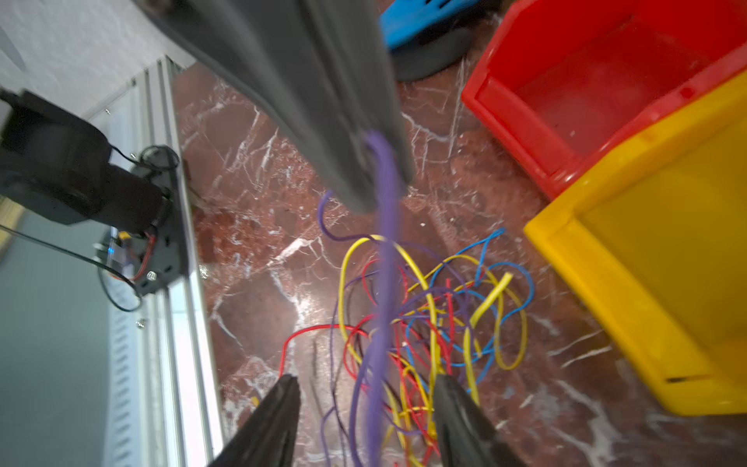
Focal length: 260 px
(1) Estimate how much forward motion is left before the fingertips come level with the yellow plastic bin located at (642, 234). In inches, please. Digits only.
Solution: 4.2
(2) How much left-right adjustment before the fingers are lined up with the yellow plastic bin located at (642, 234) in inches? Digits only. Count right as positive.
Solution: 7.8
